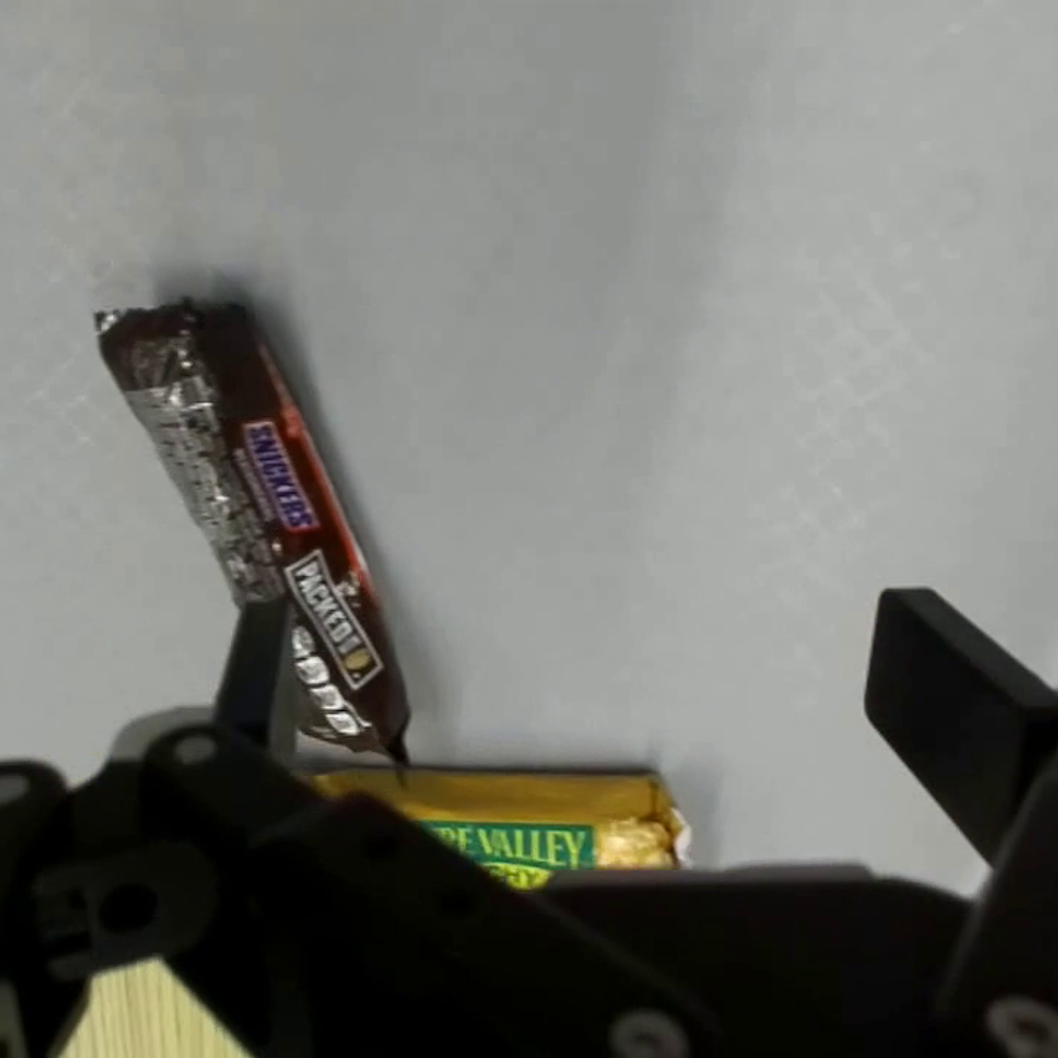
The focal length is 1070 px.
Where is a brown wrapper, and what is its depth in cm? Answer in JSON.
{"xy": [185, 350], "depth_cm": 24.5}
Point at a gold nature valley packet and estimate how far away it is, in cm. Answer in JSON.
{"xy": [538, 825], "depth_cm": 29.1}
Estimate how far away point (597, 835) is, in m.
0.289
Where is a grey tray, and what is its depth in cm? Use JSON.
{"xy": [773, 296], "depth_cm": 24.7}
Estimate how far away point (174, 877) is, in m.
0.105
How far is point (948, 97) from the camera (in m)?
0.225
